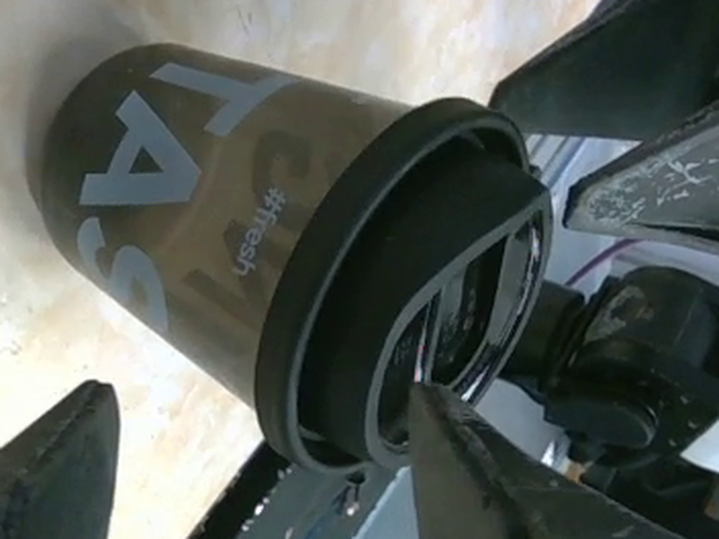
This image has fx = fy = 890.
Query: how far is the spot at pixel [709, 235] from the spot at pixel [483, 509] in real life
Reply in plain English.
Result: The straight-line distance between the spot at pixel [483, 509] and the spot at pixel [709, 235] is 13.6 cm.
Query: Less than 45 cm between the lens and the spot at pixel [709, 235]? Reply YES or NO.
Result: YES.
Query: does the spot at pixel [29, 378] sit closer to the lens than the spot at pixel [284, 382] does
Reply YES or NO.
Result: NO.
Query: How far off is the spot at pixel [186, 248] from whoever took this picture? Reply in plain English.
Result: Relative to the camera, the spot at pixel [186, 248] sits at a depth of 18.3 cm.
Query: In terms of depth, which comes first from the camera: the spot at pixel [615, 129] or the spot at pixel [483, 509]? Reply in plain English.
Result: For the spot at pixel [615, 129] versus the spot at pixel [483, 509], closer to the camera is the spot at pixel [483, 509].
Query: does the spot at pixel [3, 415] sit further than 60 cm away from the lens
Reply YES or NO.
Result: NO.
